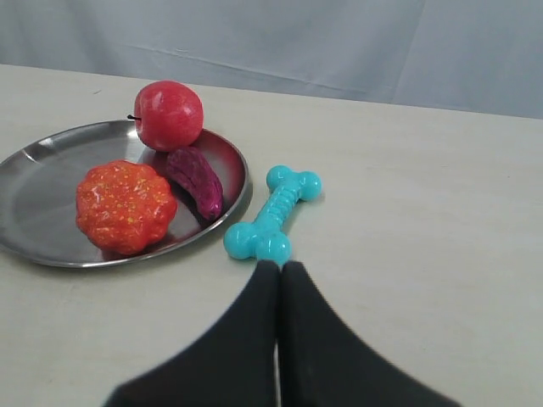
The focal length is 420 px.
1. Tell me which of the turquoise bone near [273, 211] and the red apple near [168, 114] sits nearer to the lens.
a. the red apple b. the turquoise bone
b
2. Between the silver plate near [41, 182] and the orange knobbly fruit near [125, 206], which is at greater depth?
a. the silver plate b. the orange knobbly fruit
a
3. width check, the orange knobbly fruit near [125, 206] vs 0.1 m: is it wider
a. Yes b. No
b
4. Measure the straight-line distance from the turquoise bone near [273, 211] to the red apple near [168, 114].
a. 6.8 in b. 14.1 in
a
